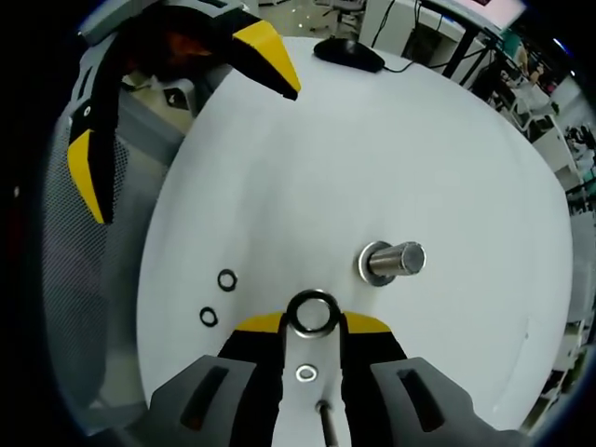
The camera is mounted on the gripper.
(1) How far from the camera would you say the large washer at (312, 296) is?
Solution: 12.8 cm
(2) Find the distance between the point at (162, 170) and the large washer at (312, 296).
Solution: 21.7 cm
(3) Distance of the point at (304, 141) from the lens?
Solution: 18.2 cm
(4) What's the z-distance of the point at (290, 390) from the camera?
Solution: 13.2 cm
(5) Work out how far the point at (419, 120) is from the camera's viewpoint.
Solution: 19.4 cm
